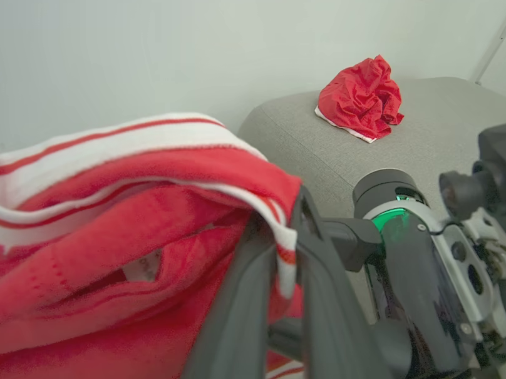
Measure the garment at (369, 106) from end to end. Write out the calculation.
Actual size ≈ 14.3 cm
Opposite edges: (337, 74), (389, 126)
Size in the image = √((389 − 337)² + (126 − 74)²) = 74 px
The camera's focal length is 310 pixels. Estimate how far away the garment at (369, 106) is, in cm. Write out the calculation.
Distance = focal length × actual size / size in the image = 310 × 14.3 / 74 = 59.9 cm
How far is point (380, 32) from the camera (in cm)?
98.9
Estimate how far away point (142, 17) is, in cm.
54.2
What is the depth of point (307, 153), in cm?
54.2
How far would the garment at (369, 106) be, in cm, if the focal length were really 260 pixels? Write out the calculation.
Distance = focal length × actual size / size in the image = 260 × 14.3 / 74 = 50.2 cm
